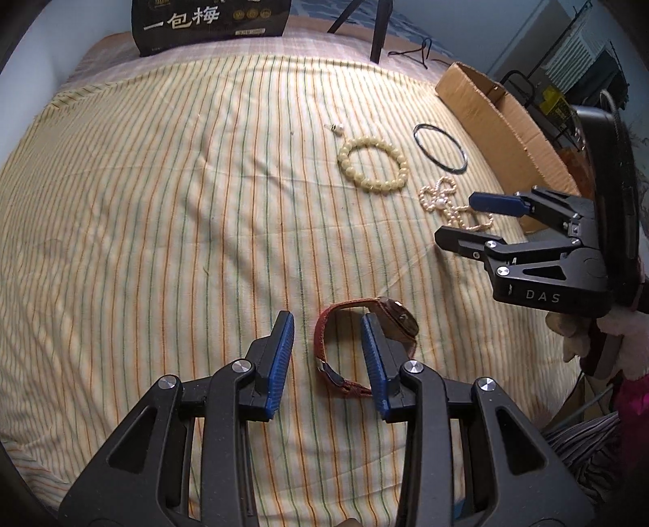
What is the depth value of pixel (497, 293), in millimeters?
around 112 millimeters
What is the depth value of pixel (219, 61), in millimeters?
around 208 millimeters
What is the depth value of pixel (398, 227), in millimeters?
around 176 millimeters
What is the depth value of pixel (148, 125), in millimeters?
around 156 millimeters
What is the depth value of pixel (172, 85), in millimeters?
around 179 millimeters
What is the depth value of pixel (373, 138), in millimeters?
around 200 millimeters
